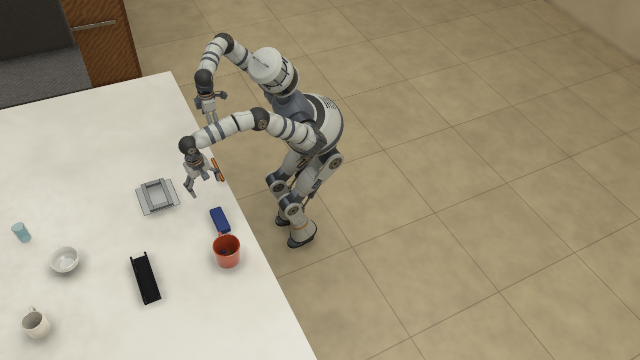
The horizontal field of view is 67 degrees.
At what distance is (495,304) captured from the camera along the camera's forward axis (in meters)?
2.612

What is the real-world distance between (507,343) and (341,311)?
0.867m

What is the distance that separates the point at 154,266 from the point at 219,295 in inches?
10.94

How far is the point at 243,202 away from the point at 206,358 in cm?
144.1

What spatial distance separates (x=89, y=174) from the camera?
2058mm

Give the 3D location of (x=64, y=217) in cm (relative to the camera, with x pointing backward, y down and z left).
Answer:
(-190.6, 14.9, 101.5)

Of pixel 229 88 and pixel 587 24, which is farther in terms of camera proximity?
pixel 587 24

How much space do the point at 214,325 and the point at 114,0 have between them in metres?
2.398

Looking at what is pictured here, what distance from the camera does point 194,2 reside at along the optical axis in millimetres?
4426

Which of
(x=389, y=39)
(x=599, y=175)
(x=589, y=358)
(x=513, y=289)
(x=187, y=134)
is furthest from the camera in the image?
(x=389, y=39)

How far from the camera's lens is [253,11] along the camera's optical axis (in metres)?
4.395

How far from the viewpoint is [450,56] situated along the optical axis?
4141 millimetres

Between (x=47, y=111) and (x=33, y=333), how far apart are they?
46.13 inches

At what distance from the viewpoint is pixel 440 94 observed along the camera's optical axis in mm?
3785

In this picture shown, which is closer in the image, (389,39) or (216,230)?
(216,230)

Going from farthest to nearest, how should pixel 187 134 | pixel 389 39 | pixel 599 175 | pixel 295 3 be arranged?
pixel 295 3 → pixel 389 39 → pixel 599 175 → pixel 187 134

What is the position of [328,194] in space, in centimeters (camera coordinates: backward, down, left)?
(-303.7, 9.2, -5.4)

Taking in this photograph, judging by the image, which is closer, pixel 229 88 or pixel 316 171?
pixel 316 171

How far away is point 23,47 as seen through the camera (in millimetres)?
2943

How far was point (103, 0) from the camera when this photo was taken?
306.5cm

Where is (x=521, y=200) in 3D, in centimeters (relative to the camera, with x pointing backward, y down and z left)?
(-311.7, 13.3, -130.9)

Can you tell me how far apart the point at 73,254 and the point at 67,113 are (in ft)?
2.749

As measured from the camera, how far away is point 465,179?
3204 millimetres
